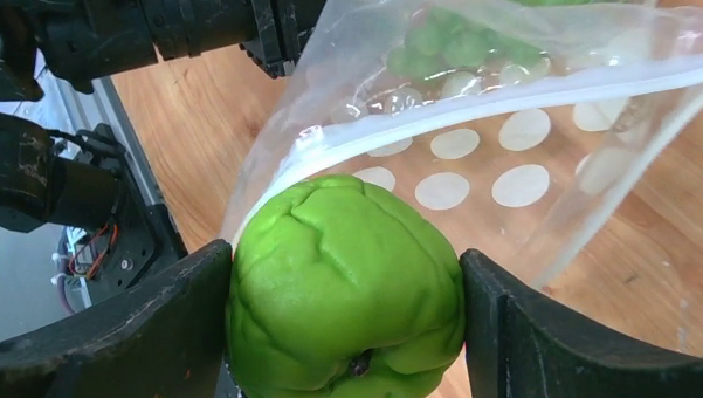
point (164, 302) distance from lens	9.9 cm
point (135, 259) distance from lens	46.1 cm
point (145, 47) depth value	27.3 cm
